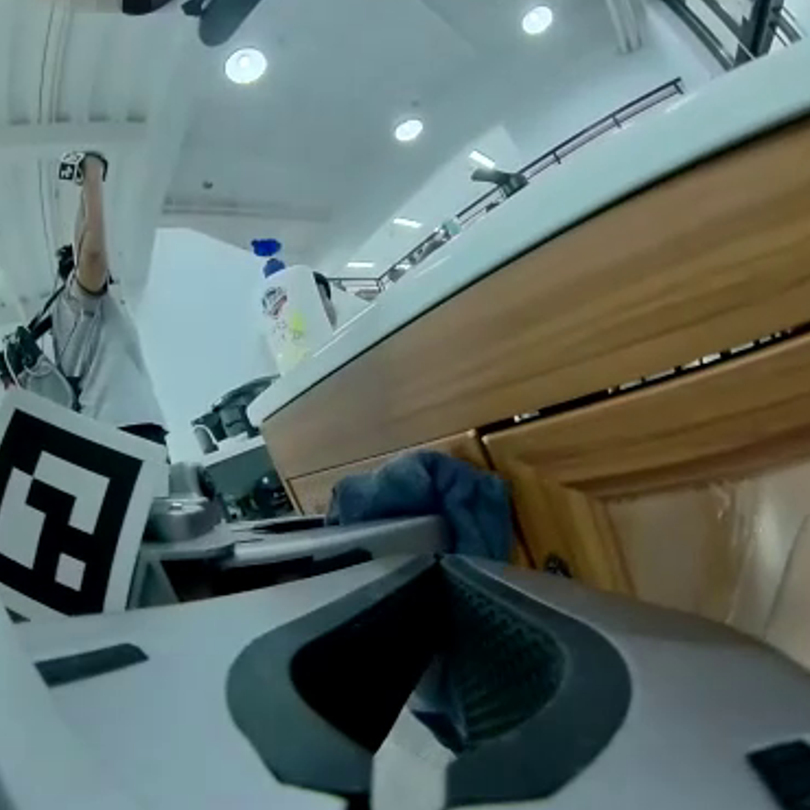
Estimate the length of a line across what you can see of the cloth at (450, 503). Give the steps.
Physical span ≈ 9.2 cm
Edge pixels: (346, 476), (514, 520)
Span in pixels = √((514 − 346)² + (520 − 476)²) = 174 px
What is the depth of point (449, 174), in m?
5.457
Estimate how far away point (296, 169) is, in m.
4.450
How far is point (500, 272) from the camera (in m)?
0.151
